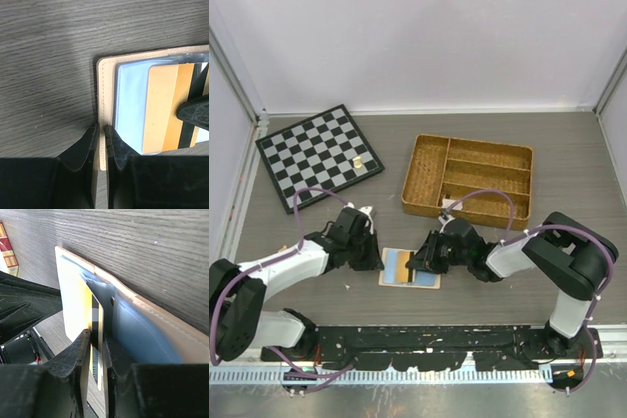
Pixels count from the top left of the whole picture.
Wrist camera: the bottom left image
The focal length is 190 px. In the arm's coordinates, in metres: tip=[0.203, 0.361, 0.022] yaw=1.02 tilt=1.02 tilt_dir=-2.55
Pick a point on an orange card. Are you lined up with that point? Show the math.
Orange card: at (86, 309)
Where the gripper would land if lowered vertically: (106, 331)
Gap right in the image ≈ -0.014 m
Gap up in the image ≈ 0.017 m
Image right, in the arm's axes = (cos(yaw), sin(yaw)) = (cos(1.02), sin(1.02)) = (0.523, 0.852)
Image up, in the arm's axes = (-sin(yaw), cos(yaw)) = (-0.852, 0.523)
Move = gap right × image right + gap up × image up = -0.014 × (0.523, 0.852) + 0.017 × (-0.852, 0.523) = (-0.022, -0.003) m
Goal = tip + move = (0.203, 0.361) + (-0.022, -0.003) = (0.181, 0.358) m
Distance to move = √((-0.022)² + (-0.003)²) = 0.022 m
Lined up (within 0.02 m)? 0.022 ≥ 0.02, so no
